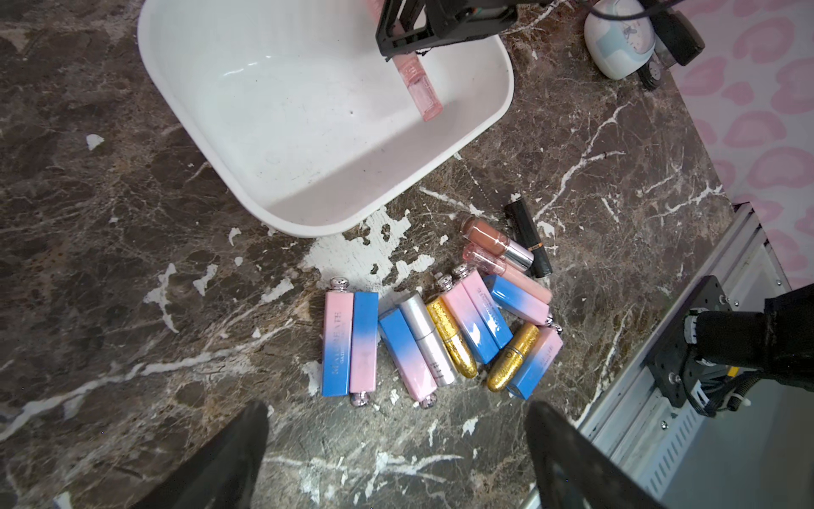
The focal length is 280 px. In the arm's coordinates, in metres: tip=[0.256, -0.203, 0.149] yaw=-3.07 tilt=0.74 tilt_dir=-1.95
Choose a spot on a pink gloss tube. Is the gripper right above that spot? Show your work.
Pink gloss tube: at (476, 255)
Going straight down, the gripper lands at: (337, 358)
Gap right in the picture ~ 0.130 m
Gap up in the picture ~ 0.079 m
Picture right, in the arm's axes = (cos(yaw), sin(yaw)) = (cos(-3.07), sin(-3.07)) = (-0.997, -0.072)
Picture up, in the arm's axes = (-sin(yaw), cos(yaw)) = (0.072, -0.997)
Move = gap right * picture right + gap up * picture up = 0.130 * (-0.997, -0.072) + 0.079 * (0.072, -0.997) = (-0.124, -0.088) m
New position = tip + move = (0.256, -0.203) + (-0.124, -0.088) = (0.132, -0.291) m
Length of the move = sqrt((-0.124)**2 + (-0.088)**2) = 0.152 m
Lined up (within 0.02 m)? 0.152 >= 0.02, so no
